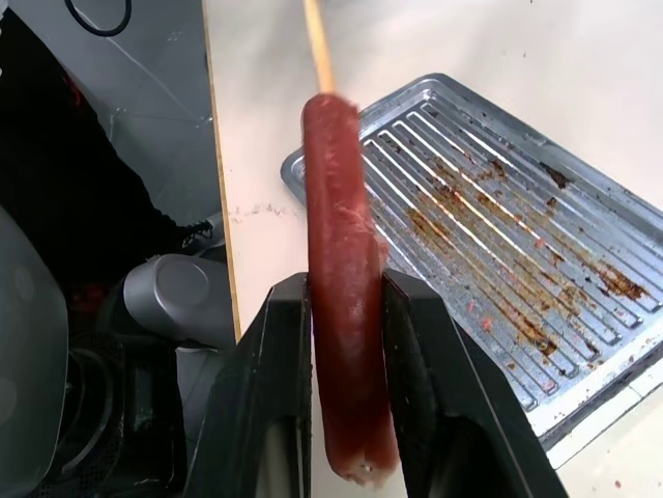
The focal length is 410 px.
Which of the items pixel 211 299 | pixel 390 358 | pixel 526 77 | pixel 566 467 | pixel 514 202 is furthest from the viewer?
pixel 211 299

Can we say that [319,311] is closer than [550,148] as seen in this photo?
Yes

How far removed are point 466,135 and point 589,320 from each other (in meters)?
0.131

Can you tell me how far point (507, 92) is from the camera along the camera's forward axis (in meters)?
0.278

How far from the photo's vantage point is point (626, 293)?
0.197 meters

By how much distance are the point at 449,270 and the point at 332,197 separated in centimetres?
15.0

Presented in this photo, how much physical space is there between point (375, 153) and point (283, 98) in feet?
0.295

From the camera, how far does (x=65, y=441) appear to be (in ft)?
0.909

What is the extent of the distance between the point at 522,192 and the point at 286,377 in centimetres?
21.6

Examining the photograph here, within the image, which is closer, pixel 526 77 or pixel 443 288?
pixel 443 288

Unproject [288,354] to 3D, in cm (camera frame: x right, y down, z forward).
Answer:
(-0.6, 1.6, 6.4)

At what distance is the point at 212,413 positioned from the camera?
0.185 feet

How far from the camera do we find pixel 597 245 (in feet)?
0.693

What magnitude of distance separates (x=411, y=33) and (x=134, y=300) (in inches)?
14.00

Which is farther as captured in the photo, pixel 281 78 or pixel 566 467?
pixel 281 78

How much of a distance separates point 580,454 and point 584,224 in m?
0.114

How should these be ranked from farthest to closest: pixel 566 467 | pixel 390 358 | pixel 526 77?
pixel 526 77
pixel 566 467
pixel 390 358

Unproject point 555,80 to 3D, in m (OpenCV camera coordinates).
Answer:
(0.154, -0.113, 0.272)

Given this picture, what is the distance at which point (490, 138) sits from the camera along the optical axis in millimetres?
255

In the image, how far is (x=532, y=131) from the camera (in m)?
0.249

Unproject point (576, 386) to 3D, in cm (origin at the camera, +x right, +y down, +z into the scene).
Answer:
(11.6, 6.4, 18.8)

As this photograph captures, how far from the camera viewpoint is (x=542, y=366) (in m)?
0.192

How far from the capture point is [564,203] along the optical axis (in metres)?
0.225
